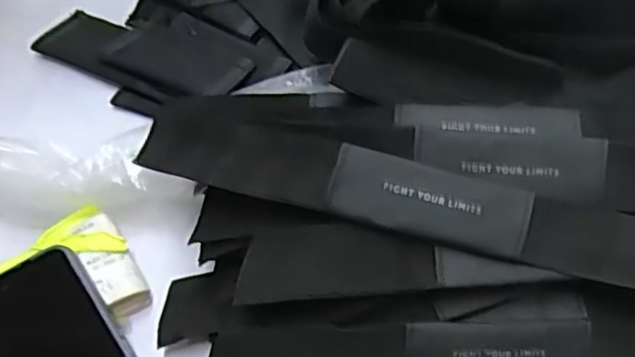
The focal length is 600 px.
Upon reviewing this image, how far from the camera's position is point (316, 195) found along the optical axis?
318mm

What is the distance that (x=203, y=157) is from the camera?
35.3cm

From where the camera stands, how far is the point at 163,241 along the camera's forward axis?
0.426 meters

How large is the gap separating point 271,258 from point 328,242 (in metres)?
0.030

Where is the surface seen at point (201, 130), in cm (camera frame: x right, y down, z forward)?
(-6.1, -2.5, 36.5)

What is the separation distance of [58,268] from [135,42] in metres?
0.190

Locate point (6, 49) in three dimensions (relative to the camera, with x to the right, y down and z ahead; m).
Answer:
(-0.225, -0.093, 0.533)

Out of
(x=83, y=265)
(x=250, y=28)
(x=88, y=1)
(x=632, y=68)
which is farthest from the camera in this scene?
(x=88, y=1)

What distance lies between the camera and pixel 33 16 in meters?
0.558

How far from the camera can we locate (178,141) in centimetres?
36.6

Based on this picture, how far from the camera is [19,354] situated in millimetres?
370

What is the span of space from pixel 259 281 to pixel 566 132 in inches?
7.17

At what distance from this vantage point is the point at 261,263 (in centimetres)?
30.9

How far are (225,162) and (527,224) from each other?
16.8 cm

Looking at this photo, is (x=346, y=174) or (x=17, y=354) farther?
(x=17, y=354)

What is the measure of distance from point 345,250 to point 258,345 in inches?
2.63

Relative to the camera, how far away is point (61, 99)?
487 mm

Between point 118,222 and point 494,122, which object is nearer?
point 494,122

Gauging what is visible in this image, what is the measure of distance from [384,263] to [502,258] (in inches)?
2.48

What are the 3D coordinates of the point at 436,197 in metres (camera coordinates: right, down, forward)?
(0.063, 0.010, 0.307)

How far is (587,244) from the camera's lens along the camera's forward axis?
300mm

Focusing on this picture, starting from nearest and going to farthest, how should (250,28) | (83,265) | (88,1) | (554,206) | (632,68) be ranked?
(554,206) < (632,68) < (83,265) < (250,28) < (88,1)
